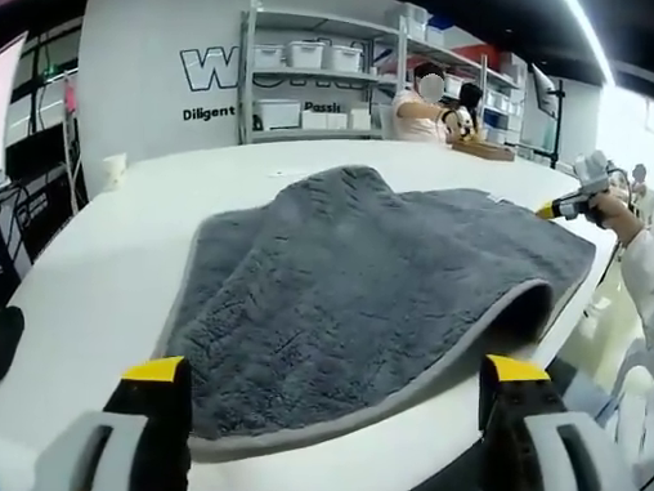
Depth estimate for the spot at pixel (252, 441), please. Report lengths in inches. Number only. 4
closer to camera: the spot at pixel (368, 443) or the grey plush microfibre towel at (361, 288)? spot at pixel (368, 443)
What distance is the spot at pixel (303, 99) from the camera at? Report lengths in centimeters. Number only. 265
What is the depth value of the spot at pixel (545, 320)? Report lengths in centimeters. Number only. 17
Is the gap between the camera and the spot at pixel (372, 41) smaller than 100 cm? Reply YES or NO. NO
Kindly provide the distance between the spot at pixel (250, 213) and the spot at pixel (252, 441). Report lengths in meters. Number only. 0.31
